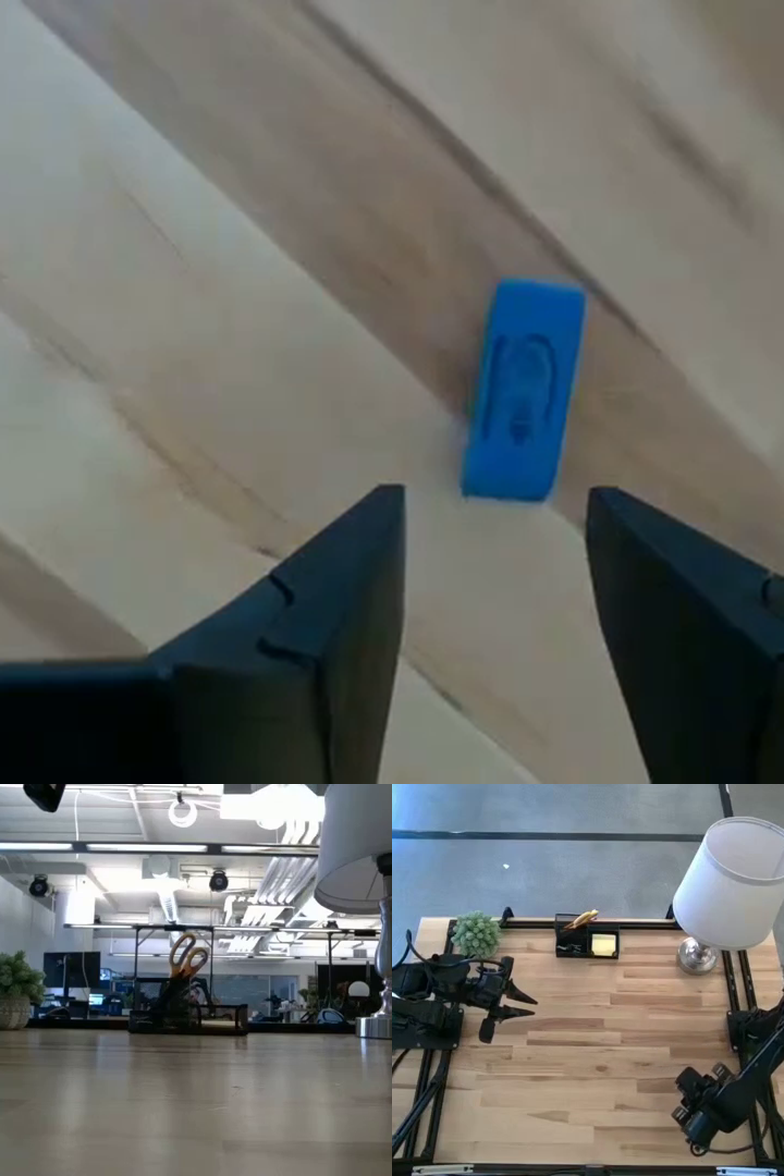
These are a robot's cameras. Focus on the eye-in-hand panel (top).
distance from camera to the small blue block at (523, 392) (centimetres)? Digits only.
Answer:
15
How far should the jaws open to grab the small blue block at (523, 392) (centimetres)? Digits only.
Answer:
2
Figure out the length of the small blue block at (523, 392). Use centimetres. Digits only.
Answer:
5
